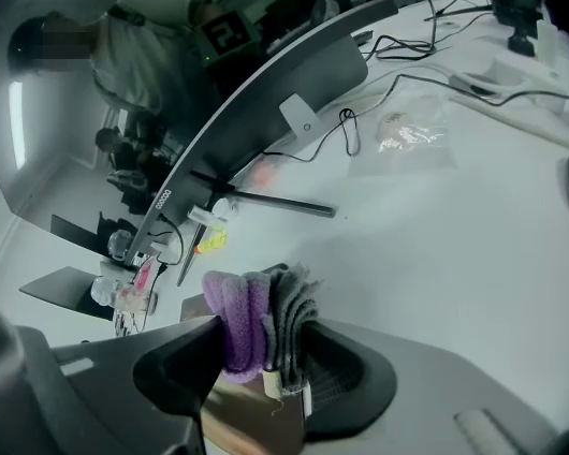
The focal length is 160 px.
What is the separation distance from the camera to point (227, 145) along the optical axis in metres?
0.23

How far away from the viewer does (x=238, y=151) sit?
0.24 meters

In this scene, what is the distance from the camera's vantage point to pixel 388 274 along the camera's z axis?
0.330ft

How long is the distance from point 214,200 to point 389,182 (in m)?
0.25

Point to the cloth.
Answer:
[261,317]

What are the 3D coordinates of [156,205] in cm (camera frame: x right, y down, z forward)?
(-17.4, -3.2, 18.2)

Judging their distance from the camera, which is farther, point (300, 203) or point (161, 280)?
point (161, 280)

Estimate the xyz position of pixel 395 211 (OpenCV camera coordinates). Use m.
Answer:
(0.085, -0.012, 0.114)

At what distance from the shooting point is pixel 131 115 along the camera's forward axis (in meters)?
0.09

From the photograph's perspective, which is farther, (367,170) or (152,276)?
(152,276)

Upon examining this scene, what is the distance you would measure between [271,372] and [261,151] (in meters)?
0.28

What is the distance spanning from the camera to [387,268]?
10.3cm

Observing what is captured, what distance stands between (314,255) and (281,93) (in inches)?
8.24

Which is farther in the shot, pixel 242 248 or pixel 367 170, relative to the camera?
pixel 242 248

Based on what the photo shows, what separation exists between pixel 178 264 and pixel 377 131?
44.6 cm

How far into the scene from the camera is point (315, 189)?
173mm

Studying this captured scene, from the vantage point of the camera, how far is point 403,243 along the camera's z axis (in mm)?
103

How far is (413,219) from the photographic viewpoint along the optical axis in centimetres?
10.4
